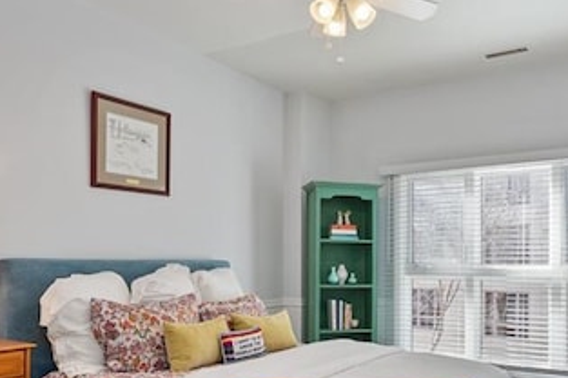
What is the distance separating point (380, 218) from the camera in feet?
17.4

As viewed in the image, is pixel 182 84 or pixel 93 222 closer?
pixel 93 222

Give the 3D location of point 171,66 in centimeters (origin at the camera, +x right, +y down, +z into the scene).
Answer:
(-78, -84, 431)

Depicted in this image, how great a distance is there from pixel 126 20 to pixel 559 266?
357cm

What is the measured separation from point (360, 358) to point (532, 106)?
9.07 feet

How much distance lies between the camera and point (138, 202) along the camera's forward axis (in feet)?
13.0

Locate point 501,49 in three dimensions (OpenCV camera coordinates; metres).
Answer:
(1.59, -0.99, 4.33)

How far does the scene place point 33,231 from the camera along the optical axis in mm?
3333

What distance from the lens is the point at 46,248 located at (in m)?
3.38

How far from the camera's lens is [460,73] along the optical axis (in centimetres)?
486

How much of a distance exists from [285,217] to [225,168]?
31.6 inches

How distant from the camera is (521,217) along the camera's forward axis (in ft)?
15.1

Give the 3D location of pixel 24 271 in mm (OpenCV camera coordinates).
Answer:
(-1362, 447, 3125)

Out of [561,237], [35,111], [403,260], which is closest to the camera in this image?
[35,111]

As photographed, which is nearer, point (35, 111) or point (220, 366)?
point (220, 366)

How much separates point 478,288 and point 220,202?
225cm

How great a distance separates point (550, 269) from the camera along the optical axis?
4403mm

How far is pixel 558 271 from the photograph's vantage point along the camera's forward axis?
14.3ft

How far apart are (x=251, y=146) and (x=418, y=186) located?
152cm

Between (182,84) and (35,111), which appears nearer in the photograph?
(35,111)

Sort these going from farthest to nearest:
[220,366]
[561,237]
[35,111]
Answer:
[561,237], [35,111], [220,366]

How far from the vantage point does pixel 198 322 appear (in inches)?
130

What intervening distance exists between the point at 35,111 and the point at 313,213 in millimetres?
2353
